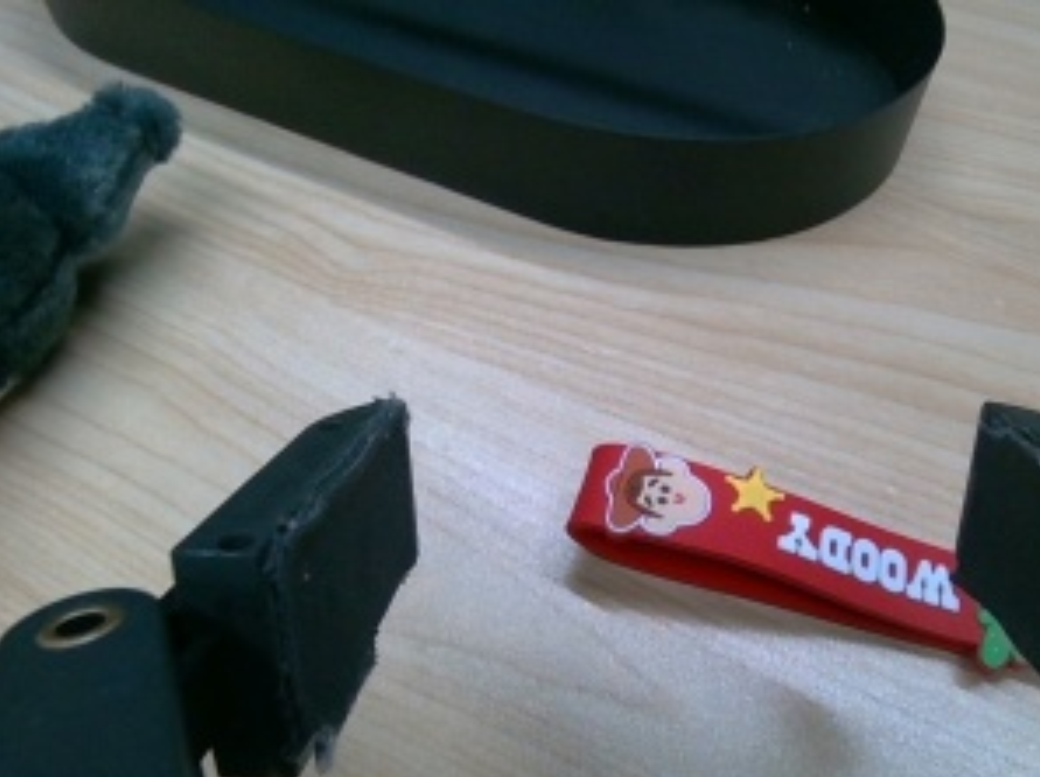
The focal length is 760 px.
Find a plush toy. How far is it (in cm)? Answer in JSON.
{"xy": [5, 204], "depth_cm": 13.7}
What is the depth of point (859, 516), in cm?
14.3
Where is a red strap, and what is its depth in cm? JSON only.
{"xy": [681, 519], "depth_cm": 12.3}
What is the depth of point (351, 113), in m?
0.193
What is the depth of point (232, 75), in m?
0.203
